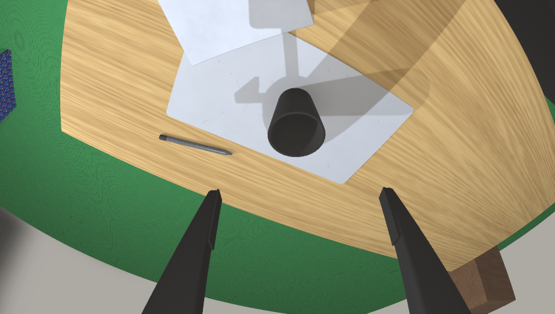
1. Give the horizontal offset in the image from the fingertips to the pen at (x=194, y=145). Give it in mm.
Left: 159 mm
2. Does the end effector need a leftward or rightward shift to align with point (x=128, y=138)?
Left
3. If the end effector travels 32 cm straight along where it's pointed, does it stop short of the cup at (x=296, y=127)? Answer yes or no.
No
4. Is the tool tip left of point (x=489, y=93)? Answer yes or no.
Yes
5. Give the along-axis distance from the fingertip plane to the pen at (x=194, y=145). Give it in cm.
~26.4 cm
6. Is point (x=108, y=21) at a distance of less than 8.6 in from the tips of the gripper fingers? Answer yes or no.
No
